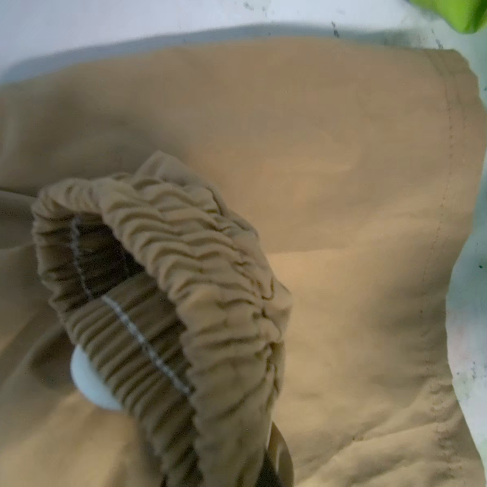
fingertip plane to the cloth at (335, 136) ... 10.5 cm
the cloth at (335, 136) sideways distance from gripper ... right: 6.8 cm
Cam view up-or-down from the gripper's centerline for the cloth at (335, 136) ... up
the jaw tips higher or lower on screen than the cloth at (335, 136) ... lower
